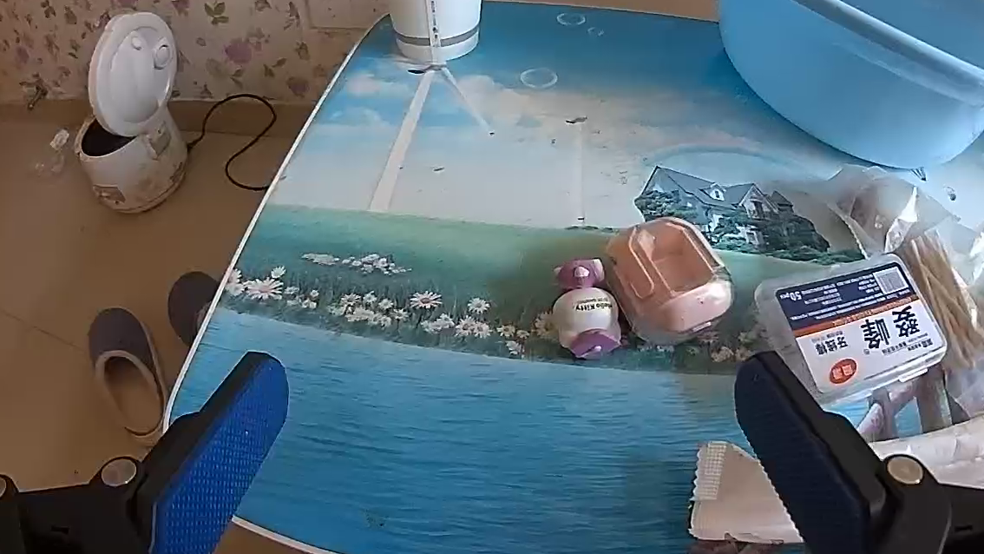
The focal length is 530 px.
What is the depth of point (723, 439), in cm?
16.1
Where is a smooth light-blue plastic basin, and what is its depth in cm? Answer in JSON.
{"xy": [870, 45], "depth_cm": 19.2}
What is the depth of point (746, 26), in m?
0.27
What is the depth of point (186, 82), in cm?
102.5
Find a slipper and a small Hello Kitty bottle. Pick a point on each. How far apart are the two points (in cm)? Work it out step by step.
Slipper: at (119, 343), depth ≈ 66.6 cm
Small Hello Kitty bottle: at (587, 312), depth ≈ 17.8 cm
Difference across the image ≈ 68.1 cm
Depth difference = 66.6 − 17.8 = 48.8 cm
Straight-line distance = √(difference across the image² + depth difference²) = √(68.1² + 48.8²) = 83.8 cm
